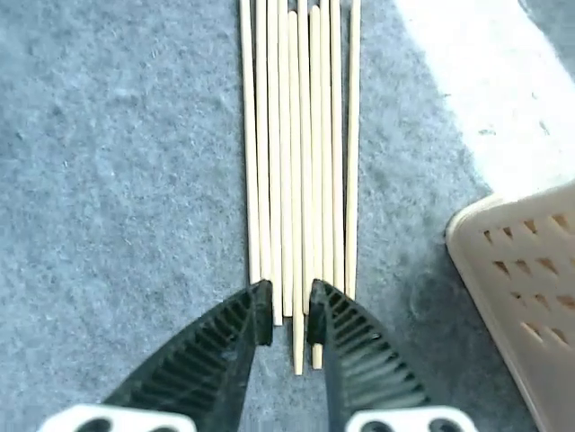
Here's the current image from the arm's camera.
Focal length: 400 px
(1) Distance from camera: which is greater, pixel (551,67) or the basket @ (529,269)?
a: pixel (551,67)
b: the basket @ (529,269)
Solution: a
(2) Distance from camera: which is greater, pixel (443,182) or pixel (113,269)?
a: pixel (443,182)
b: pixel (113,269)
Solution: a
(3) Distance from camera: which is greater, pixel (356,144) or pixel (84,360)?
a: pixel (356,144)
b: pixel (84,360)
Solution: a
(4) Has pixel (130,306) got more than 30 cm of space between it and the camera?
a: No
b: Yes
Solution: a
(5) distance the basket @ (529,269) and pixel (356,144)
a: 10.3 cm
b: 17.2 cm
c: 6.2 cm
Solution: a
